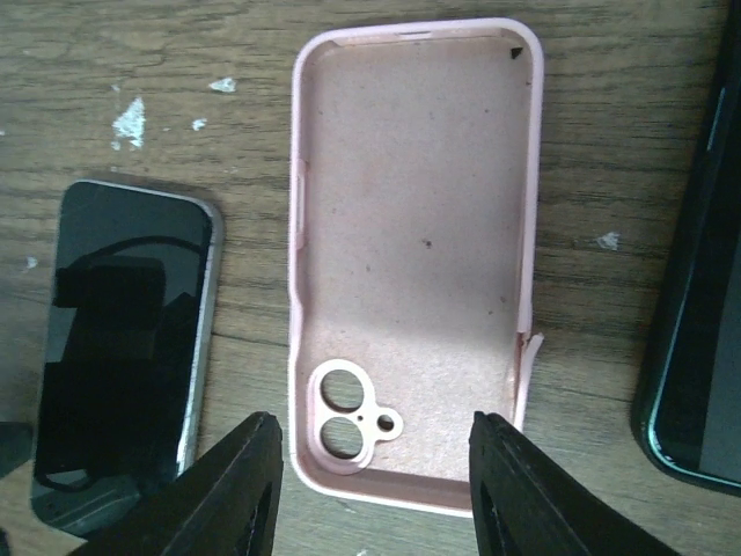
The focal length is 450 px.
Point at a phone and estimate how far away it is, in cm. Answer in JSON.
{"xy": [137, 249], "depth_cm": 17.1}
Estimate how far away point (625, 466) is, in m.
0.139
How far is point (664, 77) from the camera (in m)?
0.128
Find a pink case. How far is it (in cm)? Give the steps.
Location: (415, 133)
Edge pixels: (289, 265), (531, 267)
Apparent size = √((531 − 289)² + (267 − 265)²) = 242 px
Actual size ≈ 8.0 cm
Distance = focal length × actual size / apparent size = 450 × 8.0 / 242 = 14.9 cm
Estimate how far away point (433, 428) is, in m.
0.153
